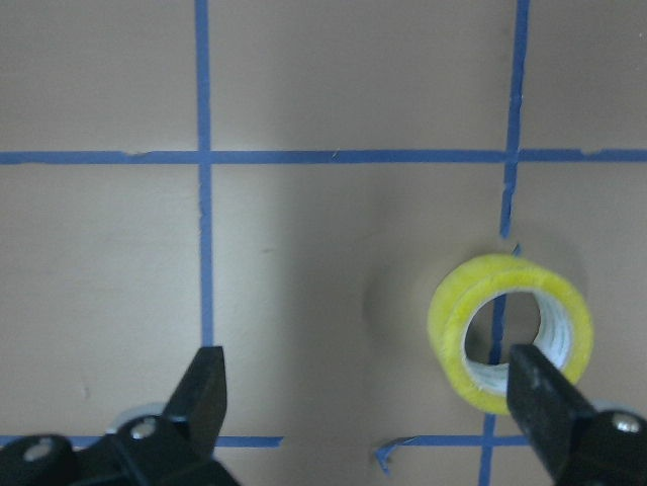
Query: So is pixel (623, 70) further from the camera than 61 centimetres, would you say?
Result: no
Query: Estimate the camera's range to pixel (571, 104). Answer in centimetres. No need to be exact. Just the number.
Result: 36
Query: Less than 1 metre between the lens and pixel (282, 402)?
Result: yes
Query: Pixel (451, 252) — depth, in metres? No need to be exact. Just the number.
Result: 0.38
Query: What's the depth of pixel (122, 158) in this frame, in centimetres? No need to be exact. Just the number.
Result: 36
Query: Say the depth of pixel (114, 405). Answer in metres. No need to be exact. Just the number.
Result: 0.40
